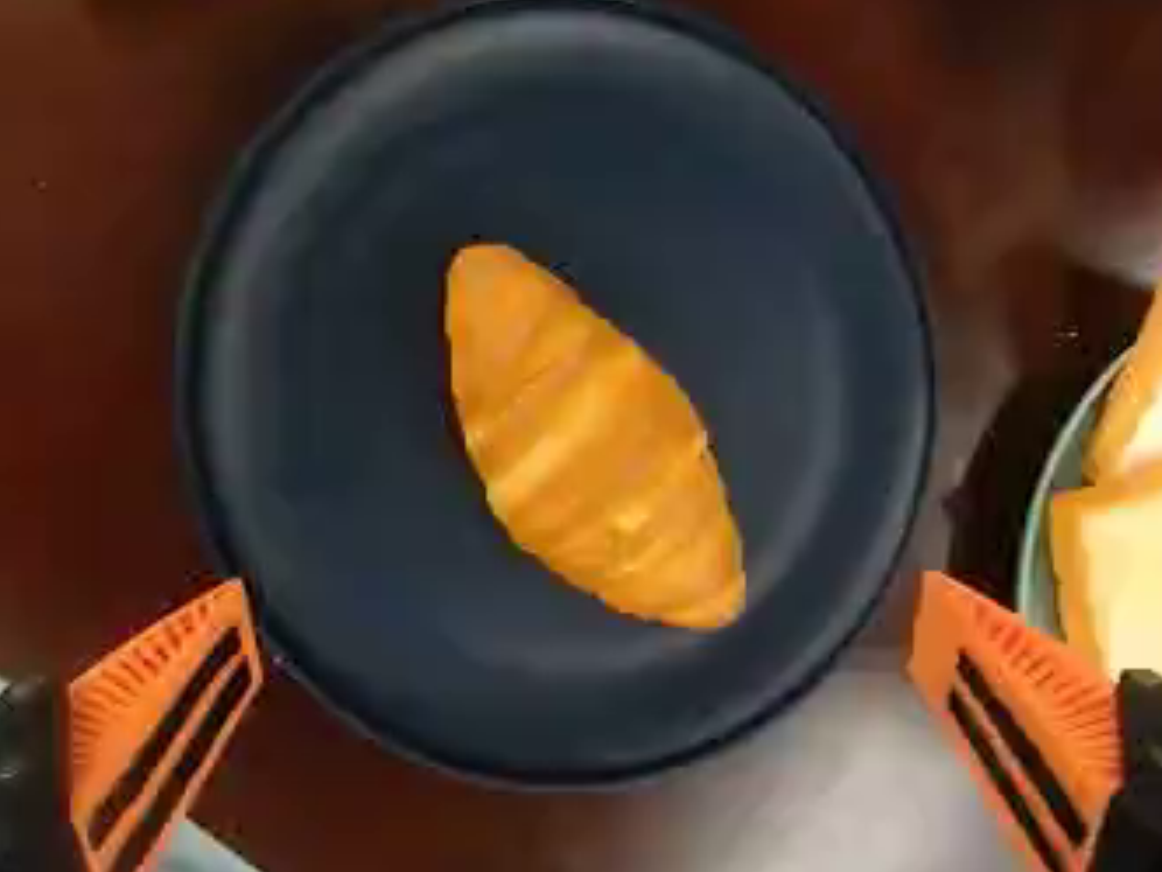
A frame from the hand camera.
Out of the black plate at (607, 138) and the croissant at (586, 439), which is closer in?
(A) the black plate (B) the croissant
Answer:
(B)
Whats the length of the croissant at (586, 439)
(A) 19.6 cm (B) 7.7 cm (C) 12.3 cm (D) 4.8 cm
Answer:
(C)
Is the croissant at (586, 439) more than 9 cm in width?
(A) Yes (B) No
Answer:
(B)
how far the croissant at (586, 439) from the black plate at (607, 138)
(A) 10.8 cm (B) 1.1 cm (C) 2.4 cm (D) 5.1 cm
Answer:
(A)
